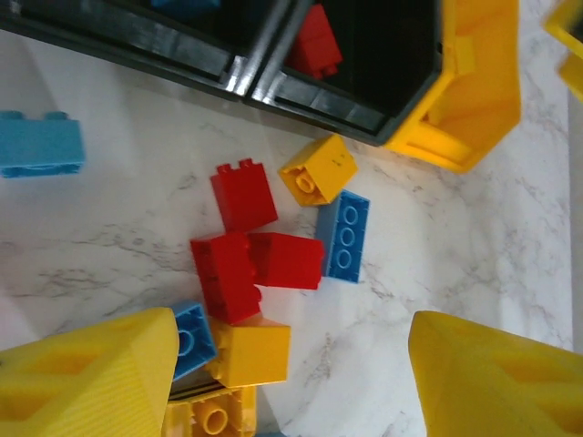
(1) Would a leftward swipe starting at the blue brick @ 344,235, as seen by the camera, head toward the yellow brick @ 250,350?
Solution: yes
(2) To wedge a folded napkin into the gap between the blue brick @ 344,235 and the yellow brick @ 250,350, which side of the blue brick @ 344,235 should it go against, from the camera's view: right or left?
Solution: left
